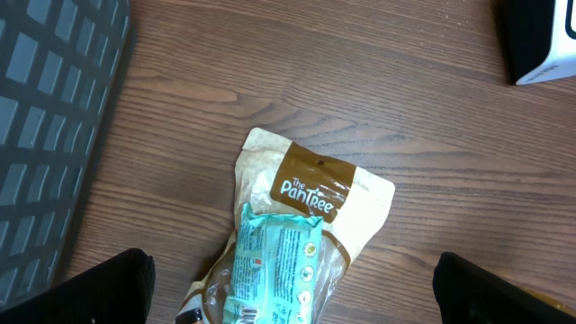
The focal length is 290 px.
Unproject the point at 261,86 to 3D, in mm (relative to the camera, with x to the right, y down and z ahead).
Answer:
(-30, -81, 311)

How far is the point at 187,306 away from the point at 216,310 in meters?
0.03

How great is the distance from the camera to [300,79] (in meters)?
0.32

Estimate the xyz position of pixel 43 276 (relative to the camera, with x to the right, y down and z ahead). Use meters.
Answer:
(-0.196, 0.091, 0.231)

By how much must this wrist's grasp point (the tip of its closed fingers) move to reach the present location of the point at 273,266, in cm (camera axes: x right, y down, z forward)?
(-1.3, 5.2, 14.7)

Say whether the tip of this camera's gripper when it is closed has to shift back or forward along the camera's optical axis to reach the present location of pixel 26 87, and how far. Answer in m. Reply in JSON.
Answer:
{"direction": "forward", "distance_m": 0.070}

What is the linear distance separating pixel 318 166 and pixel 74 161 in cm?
20.6

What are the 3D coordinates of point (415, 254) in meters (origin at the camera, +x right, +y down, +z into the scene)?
(0.135, 0.098, 0.311)

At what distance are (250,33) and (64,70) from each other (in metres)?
0.18

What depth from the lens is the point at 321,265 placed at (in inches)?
10.14

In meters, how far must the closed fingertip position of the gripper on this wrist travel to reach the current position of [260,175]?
0.18

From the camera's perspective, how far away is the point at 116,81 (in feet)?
0.97

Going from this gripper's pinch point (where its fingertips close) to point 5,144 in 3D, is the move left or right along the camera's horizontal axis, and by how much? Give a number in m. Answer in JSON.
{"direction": "left", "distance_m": 0.156}

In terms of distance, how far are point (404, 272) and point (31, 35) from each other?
0.36 metres

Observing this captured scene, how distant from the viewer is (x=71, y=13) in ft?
0.62

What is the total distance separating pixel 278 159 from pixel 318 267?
103 millimetres

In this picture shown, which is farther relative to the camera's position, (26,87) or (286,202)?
(286,202)

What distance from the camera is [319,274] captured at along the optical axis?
0.25 metres

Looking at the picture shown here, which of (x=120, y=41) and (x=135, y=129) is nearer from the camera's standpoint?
(x=120, y=41)

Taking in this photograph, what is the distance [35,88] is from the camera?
0.17 meters

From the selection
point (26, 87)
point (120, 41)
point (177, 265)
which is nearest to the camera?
point (26, 87)

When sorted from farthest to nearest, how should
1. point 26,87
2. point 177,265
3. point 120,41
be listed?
point 177,265 > point 120,41 > point 26,87

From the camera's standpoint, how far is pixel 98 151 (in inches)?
11.49

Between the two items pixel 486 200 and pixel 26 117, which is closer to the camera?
pixel 26 117

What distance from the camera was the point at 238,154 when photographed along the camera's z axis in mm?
305

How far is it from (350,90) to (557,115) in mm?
243

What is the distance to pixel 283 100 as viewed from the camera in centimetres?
31.2
